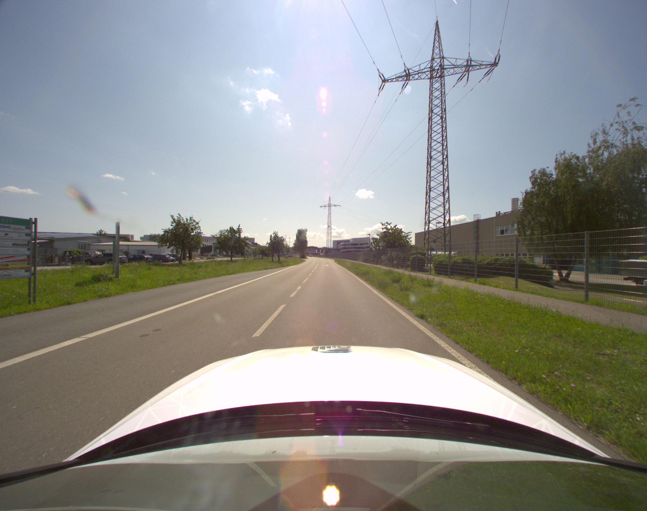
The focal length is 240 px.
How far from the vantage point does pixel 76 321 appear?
5936mm

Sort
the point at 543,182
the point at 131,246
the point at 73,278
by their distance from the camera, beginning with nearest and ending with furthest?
1. the point at 73,278
2. the point at 543,182
3. the point at 131,246

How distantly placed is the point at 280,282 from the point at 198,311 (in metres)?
7.38

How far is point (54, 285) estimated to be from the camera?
995cm

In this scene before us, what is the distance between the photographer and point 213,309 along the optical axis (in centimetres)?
716

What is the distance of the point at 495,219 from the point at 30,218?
202 ft

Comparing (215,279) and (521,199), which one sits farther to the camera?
(521,199)

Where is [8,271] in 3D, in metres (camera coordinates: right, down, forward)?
(-9.35, 0.49, 7.08)

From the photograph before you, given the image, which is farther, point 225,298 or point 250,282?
point 250,282

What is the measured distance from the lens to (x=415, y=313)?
20.0 feet

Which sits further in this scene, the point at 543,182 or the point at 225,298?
the point at 543,182

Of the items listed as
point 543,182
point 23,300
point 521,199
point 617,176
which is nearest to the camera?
point 23,300

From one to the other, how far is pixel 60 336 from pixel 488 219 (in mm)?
62569

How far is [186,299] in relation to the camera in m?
8.89

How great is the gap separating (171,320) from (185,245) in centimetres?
2241

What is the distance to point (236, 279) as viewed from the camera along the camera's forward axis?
53.3ft

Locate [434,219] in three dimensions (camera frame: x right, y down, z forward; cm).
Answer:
(1584, -506, 3611)

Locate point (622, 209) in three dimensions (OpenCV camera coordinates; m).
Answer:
(18.37, -2.73, 15.10)

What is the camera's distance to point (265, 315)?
6262 millimetres

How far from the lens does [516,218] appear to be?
2062 centimetres

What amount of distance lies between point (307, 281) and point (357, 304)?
24.1 ft

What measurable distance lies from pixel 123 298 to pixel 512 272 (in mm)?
20463

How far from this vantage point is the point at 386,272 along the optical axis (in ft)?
53.8
